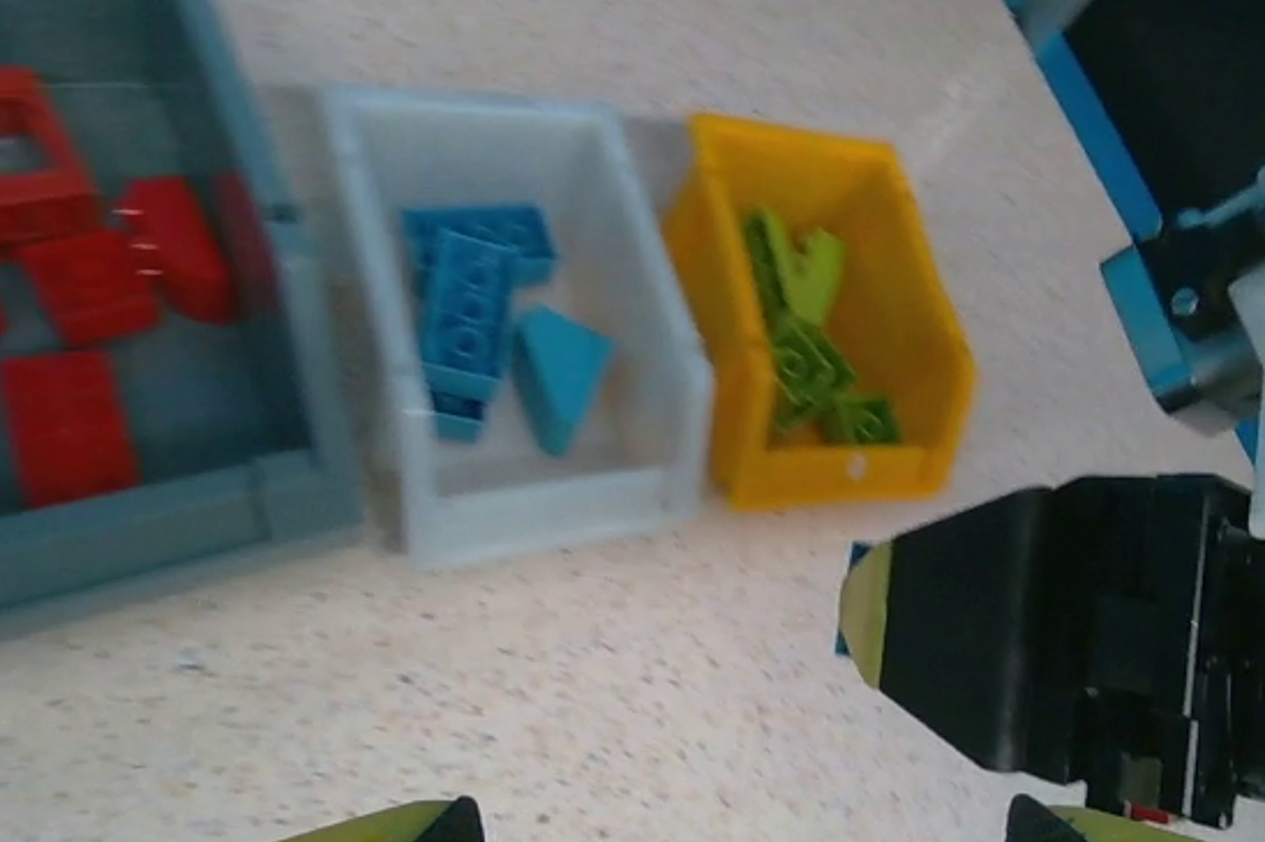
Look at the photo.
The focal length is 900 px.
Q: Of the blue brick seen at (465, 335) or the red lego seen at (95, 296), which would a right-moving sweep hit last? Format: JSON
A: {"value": "the blue brick"}
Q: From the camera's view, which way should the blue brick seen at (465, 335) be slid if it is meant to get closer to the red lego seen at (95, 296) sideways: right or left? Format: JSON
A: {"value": "left"}
